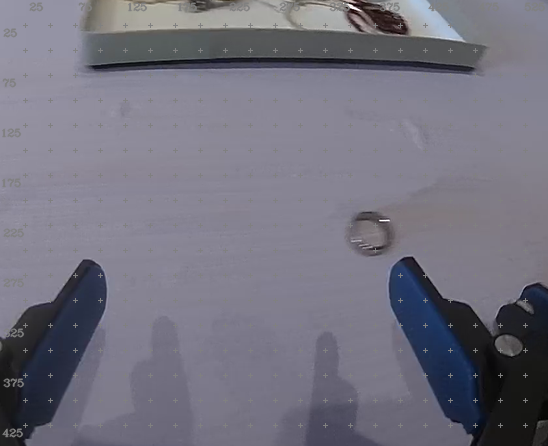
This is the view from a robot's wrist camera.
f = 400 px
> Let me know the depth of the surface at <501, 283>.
18.7 centimeters.
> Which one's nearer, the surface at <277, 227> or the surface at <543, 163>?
The surface at <277, 227>.
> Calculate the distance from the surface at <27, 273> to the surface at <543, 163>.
32.8 centimeters.
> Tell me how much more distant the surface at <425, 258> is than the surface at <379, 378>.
3.4 centimeters.
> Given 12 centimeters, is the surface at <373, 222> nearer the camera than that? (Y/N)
N.
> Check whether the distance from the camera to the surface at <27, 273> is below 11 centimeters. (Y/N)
N.
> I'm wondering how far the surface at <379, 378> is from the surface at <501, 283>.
8.9 centimeters.
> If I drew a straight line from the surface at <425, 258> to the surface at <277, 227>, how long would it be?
7.6 centimeters.
